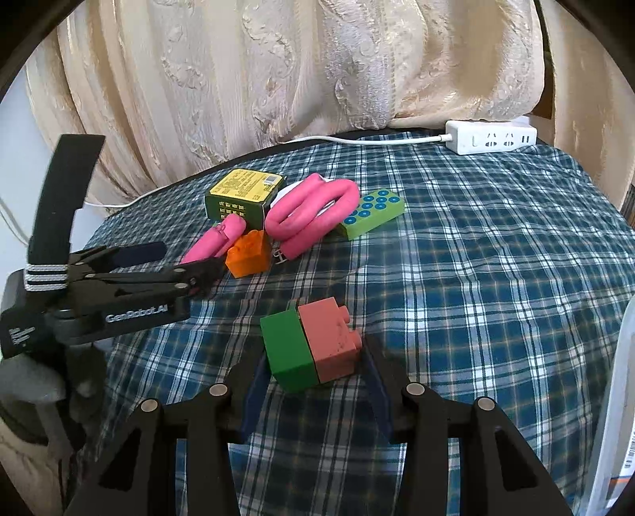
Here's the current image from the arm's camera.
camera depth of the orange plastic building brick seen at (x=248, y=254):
184 mm
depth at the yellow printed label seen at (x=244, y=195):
211 mm
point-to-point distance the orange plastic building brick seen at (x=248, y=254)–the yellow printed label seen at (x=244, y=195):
66 mm
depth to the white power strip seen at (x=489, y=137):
237 mm
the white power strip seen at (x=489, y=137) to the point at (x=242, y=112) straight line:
406 mm
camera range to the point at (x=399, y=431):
62 mm
